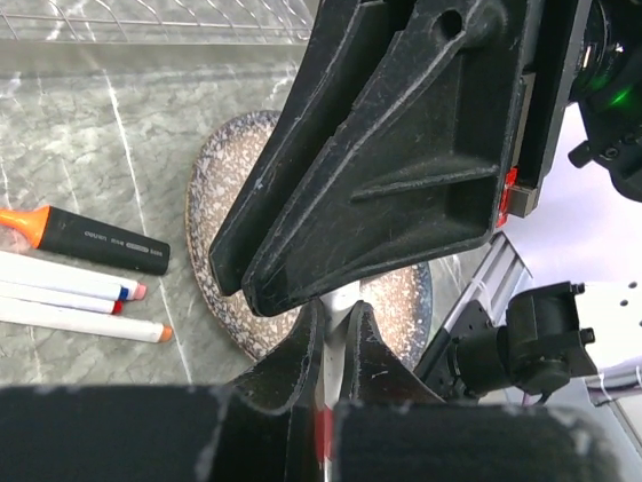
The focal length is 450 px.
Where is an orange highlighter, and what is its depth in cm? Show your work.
Position in the image: (52, 229)
Edges: (78, 258), (87, 218)
Size in the image = √((87 - 78)² + (258 - 218)²) = 41 px
Actual size ≈ 2.5 cm
Distance = focal length × actual size / size in the image = 450 × 2.5 / 41 = 27.4 cm
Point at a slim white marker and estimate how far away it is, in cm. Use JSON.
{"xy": [26, 313], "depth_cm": 23.7}
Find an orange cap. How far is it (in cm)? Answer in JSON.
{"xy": [29, 223], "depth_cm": 25.0}
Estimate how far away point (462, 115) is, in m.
0.13
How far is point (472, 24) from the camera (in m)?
0.10
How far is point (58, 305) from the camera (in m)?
0.25
